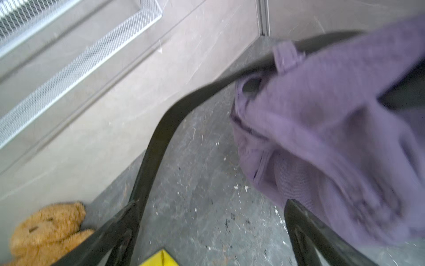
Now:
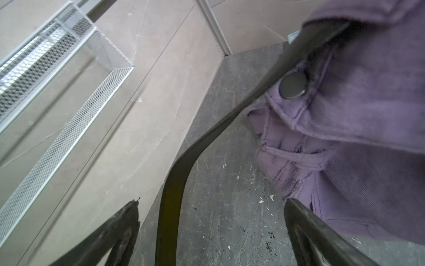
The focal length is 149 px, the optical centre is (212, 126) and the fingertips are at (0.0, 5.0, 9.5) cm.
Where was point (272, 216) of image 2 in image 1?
[239, 203]
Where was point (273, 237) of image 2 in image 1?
[233, 219]
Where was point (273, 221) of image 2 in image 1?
[239, 207]
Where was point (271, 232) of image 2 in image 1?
[233, 214]
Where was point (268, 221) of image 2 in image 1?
[234, 205]
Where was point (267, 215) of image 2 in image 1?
[236, 200]
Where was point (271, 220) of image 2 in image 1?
[238, 205]
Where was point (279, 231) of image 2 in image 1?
[240, 217]
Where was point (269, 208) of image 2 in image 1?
[240, 195]
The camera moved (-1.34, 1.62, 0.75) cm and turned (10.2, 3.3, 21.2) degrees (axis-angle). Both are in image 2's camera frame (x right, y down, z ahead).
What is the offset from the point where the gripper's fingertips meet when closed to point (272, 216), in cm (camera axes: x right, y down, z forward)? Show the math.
Match in image 1: (239, 203)
Lens distortion: small
Corrected for the turn = (239, 203) rotated by (-10.2, -3.3, -21.2) degrees = (266, 223)
Disparity in y = 223 - 216 = 7 px, too small to triangulate
Depth ≈ 30.0 cm
Right of the camera ≈ 12.1 cm
Down from the camera ≈ 17.0 cm
From the fingertips = (right, down, depth) - fingertips = (12.1, 17.0, 30.0) - (0.0, 5.0, 9.5) = (12.1, 12.0, 20.5) cm
If I closed now, would that point be between the fingertips? no
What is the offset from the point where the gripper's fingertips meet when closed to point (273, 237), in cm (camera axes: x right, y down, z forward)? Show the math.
Match in image 1: (233, 219)
Lens distortion: small
Corrected for the turn = (233, 219) rotated by (-10.2, -3.3, -21.2) degrees = (268, 244)
Disparity in y = 244 - 237 = 7 px, too small to triangulate
Depth ≈ 28.4 cm
Right of the camera ≈ 11.7 cm
Down from the camera ≈ 19.8 cm
From the fingertips = (right, down, depth) - fingertips = (11.7, 19.8, 28.4) - (0.0, 5.0, 9.5) = (11.7, 14.8, 18.9) cm
If I closed now, would that point be between the fingertips? no
